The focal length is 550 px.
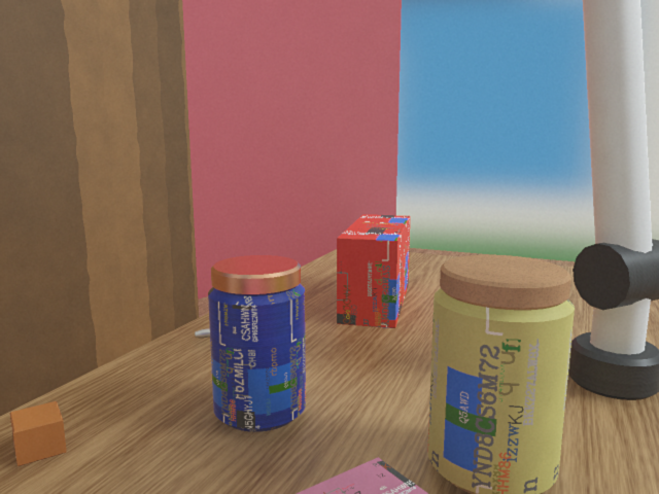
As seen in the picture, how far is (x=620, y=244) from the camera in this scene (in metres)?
0.437

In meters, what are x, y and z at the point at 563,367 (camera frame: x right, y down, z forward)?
(0.133, 0.069, 0.313)

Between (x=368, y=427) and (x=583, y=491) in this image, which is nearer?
(x=583, y=491)

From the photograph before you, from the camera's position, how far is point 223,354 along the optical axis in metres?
0.386

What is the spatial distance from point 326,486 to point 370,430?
0.387ft

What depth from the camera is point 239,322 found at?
14.79 inches

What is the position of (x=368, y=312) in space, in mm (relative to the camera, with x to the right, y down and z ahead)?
(43, 72, 608)

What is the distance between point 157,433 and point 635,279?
0.376 meters

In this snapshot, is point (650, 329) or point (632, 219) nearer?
point (632, 219)

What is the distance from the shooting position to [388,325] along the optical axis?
1.989 ft

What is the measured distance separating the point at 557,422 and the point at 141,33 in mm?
957

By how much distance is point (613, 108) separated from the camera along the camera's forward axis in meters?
0.432

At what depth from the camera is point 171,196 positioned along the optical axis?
43.52 inches

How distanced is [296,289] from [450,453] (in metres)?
0.149

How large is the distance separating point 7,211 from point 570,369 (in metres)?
0.752

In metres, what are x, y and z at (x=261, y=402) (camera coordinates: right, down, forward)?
(-0.048, 0.110, 0.387)

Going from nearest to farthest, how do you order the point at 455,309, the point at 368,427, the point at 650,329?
the point at 455,309
the point at 368,427
the point at 650,329

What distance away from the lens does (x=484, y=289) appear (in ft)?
0.986

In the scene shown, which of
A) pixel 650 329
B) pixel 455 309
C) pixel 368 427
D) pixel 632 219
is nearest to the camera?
pixel 455 309

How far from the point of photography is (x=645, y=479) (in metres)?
0.344

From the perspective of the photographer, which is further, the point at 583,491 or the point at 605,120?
the point at 605,120

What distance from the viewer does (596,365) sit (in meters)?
0.448

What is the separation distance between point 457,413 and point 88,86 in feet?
2.699
